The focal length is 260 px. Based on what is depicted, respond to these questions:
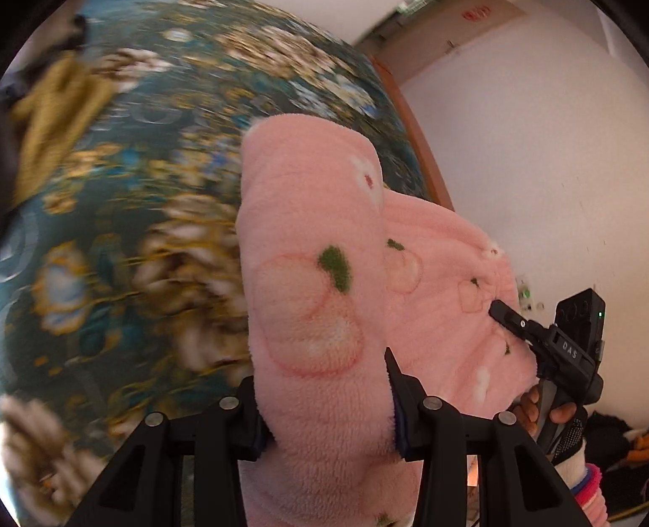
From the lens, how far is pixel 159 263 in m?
0.22

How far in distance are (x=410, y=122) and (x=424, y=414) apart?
968 millimetres

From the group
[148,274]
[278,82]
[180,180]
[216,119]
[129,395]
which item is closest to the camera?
[129,395]

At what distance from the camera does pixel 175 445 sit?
5.6cm

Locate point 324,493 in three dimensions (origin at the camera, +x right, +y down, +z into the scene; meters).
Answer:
(0.000, 0.074, 0.059)

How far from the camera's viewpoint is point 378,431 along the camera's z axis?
0.07 meters

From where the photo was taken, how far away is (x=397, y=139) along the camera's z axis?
2.186 ft

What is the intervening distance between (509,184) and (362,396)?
1881 millimetres

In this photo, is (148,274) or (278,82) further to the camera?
(278,82)

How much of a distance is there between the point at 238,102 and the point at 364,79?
0.60 meters

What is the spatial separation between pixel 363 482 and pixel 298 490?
0.87 inches

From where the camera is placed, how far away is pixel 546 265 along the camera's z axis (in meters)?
1.17

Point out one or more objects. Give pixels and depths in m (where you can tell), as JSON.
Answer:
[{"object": "teal floral bedspread", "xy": [112, 207], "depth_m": 0.202}, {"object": "pink fleece garment", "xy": [315, 258]}]

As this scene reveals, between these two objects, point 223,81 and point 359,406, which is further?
point 223,81

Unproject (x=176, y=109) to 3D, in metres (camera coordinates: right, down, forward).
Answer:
(-0.213, -0.229, 0.281)

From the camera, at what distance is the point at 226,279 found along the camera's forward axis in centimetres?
26.1

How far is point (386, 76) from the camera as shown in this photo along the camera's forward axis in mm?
899

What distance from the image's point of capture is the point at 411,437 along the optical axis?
62 mm
